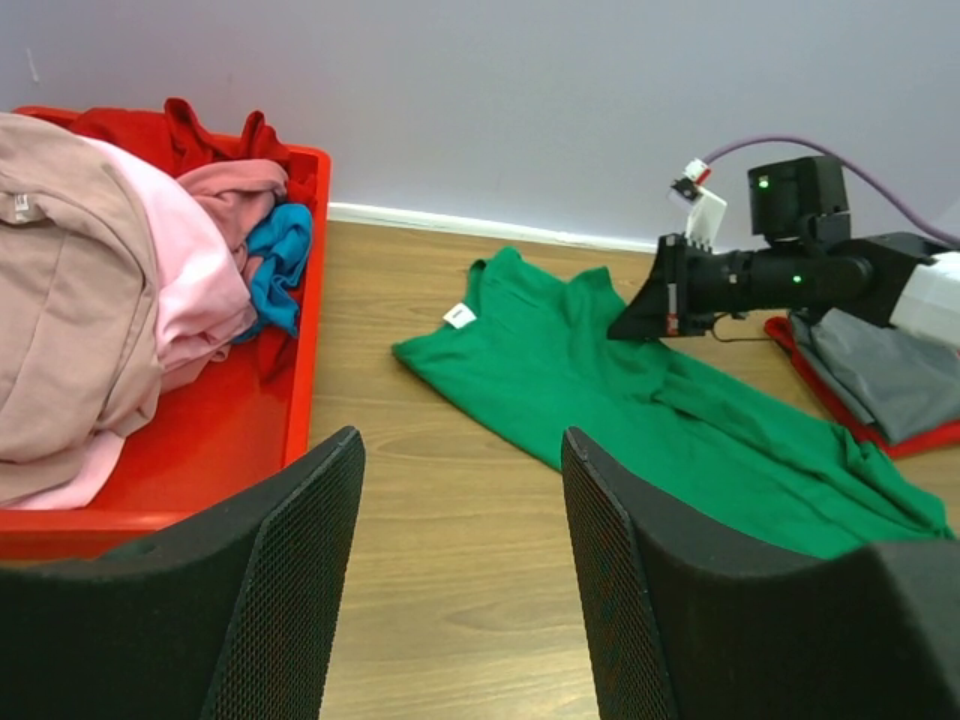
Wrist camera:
Query: sideways move needed to align with the green t-shirt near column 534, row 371?
Result: right by 5.7 centimeters
Query: From the tips of the fingers, how far forward along the approach axis is the green t-shirt?
Result: around 29.4 centimeters
